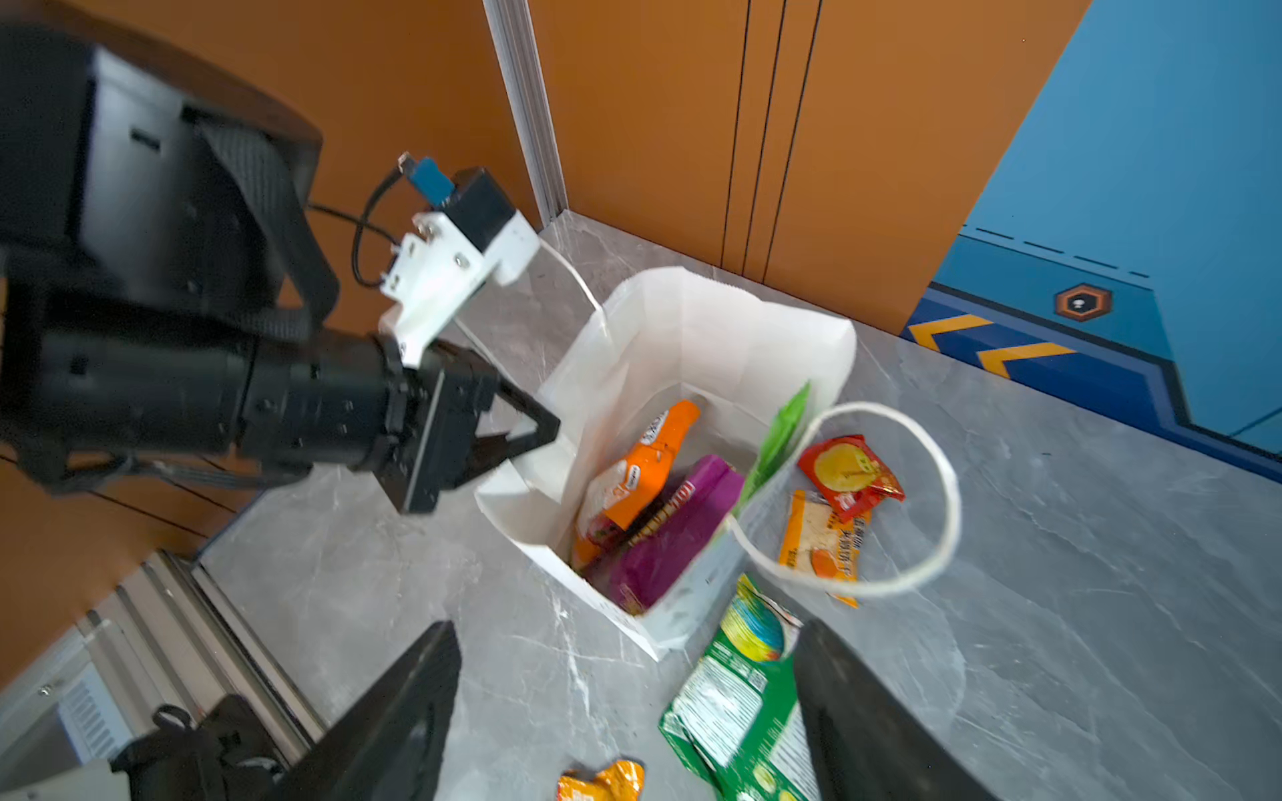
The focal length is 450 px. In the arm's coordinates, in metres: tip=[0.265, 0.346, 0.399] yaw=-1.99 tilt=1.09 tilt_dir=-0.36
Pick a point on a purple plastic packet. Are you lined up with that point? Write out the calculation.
Purple plastic packet: at (670, 543)
Going straight down, the gripper lands at: (667, 710)
Offset right in the picture ≈ 0.010 m
Offset up in the picture ≈ 0.103 m
Picture right, in the arm's axes = (cos(yaw), sin(yaw)) = (cos(-1.99), sin(-1.99)) = (-0.407, -0.913)
Picture up, in the arm's axes = (-sin(yaw), cos(yaw)) = (0.913, -0.407)
Move = offset right * picture right + offset up * picture up = 0.010 * (-0.407, -0.913) + 0.103 * (0.913, -0.407) = (0.090, -0.051) m
Target = tip + move = (0.265, 0.346) + (0.090, -0.051) = (0.355, 0.295) m
Distance to move = sqrt(0.090^2 + (-0.051)^2) = 0.103 m
Lined up (within 0.02 m)? 0.103 >= 0.02, so no
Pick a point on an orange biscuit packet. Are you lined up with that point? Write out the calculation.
Orange biscuit packet: at (625, 488)
Going straight down, the gripper lands at: (667, 710)
Offset right in the picture ≈ -0.022 m
Offset up in the picture ≈ 0.133 m
Picture right, in the arm's axes = (cos(yaw), sin(yaw)) = (cos(-1.99), sin(-1.99)) = (-0.407, -0.913)
Picture up, in the arm's axes = (-sin(yaw), cos(yaw)) = (0.913, -0.407)
Move = offset right * picture right + offset up * picture up = -0.022 * (-0.407, -0.913) + 0.133 * (0.913, -0.407) = (0.130, -0.034) m
Target = tip + move = (0.265, 0.346) + (0.130, -0.034) = (0.395, 0.312) m
Distance to move = sqrt(0.130^2 + (-0.034)^2) = 0.134 m
Lined up (within 0.02 m)? 0.134 >= 0.02, so no
